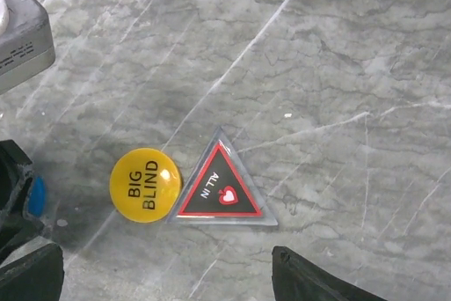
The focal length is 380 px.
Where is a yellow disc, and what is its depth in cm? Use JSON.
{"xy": [146, 178], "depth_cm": 25.5}
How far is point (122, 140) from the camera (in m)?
0.266
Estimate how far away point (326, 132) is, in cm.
23.4
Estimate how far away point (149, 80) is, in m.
0.261
